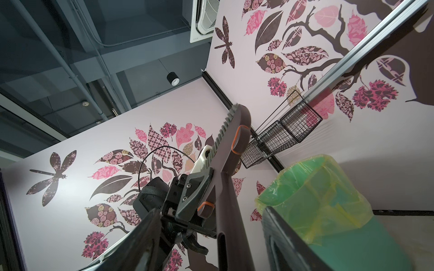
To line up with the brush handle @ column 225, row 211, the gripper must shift right.
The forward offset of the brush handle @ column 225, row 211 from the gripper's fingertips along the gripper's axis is 0.017 meters.
